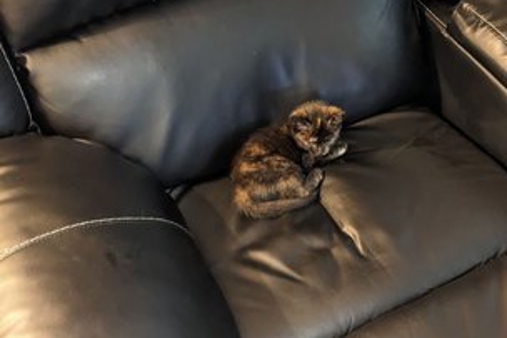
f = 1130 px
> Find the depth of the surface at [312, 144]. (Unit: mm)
1723
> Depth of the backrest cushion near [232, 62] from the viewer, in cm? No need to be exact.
174
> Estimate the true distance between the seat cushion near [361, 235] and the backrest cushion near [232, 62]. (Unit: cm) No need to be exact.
34
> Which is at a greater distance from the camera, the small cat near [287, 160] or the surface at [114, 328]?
small cat near [287, 160]
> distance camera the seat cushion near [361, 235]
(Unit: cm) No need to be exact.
166
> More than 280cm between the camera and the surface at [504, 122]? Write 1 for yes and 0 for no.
0
